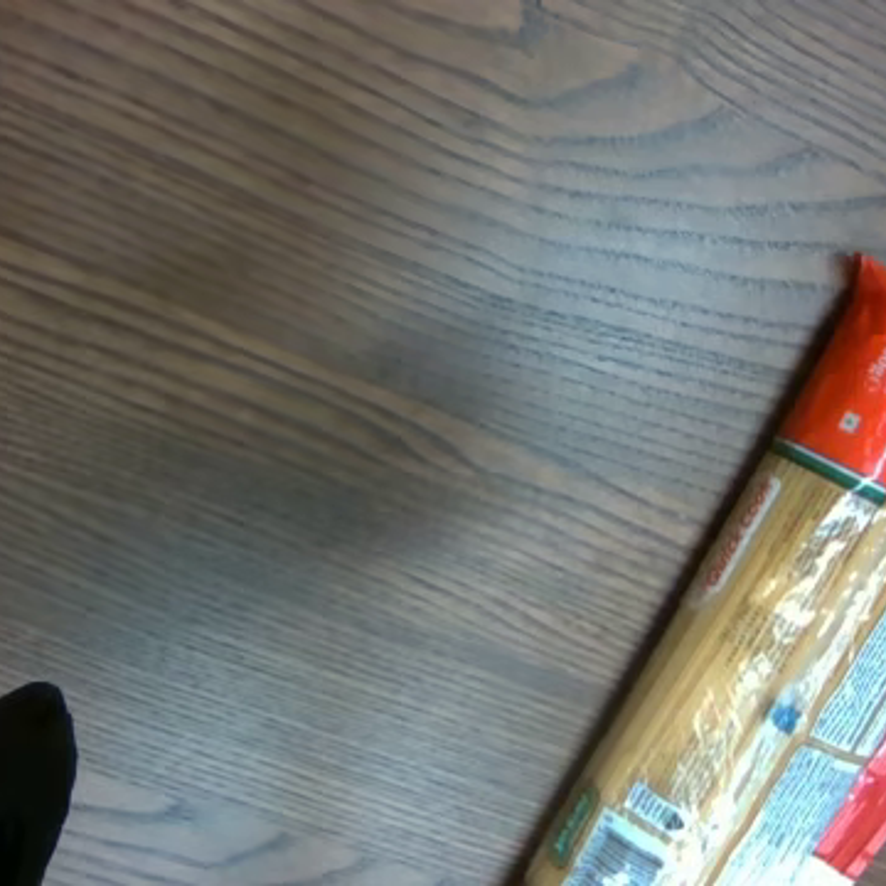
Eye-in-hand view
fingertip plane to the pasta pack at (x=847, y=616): 5 in
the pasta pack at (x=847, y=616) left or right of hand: right
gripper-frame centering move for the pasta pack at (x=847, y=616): 5 in right / 3 in down
